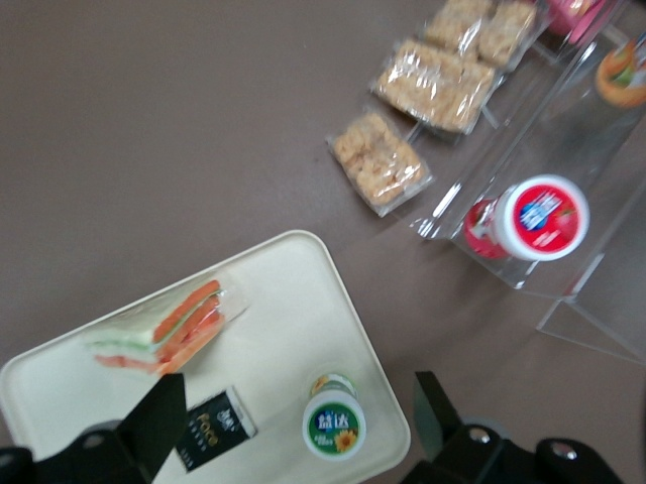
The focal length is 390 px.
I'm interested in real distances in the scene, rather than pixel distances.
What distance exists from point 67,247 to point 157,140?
155 mm

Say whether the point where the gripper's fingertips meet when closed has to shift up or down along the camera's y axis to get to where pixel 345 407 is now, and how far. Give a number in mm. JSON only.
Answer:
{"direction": "down", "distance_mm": 88}

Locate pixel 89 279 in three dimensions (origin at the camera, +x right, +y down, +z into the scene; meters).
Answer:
(-0.261, 0.041, 0.422)

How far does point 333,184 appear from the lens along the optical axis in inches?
16.69

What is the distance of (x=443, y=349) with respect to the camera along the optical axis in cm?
41.3

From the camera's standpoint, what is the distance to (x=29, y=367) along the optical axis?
41.6 centimetres

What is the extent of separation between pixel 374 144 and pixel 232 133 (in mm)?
159

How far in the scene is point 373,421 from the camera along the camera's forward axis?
0.407m

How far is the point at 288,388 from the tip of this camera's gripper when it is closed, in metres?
0.277

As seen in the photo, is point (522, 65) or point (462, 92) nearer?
point (462, 92)

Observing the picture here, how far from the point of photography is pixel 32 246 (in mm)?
426

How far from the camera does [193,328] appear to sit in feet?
1.197

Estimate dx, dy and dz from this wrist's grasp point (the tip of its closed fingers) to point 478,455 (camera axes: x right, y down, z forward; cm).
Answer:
(4.4, -0.5, -6.7)

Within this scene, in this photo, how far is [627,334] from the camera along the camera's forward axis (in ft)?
1.343

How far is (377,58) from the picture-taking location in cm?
43.1

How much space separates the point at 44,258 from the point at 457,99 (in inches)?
18.50

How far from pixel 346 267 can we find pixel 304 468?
21.6 centimetres

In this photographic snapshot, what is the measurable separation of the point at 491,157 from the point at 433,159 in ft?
0.207

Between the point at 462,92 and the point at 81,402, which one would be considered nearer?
the point at 462,92

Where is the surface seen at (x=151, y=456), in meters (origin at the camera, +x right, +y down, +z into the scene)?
(-0.051, 0.062, 0.111)

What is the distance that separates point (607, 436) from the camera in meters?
0.404

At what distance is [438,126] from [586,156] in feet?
0.558

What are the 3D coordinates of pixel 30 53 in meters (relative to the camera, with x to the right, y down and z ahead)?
(-0.337, -0.215, 0.439)

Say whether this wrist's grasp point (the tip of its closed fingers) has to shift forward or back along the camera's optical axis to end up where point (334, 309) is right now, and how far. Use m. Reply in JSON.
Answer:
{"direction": "forward", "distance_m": 0.260}
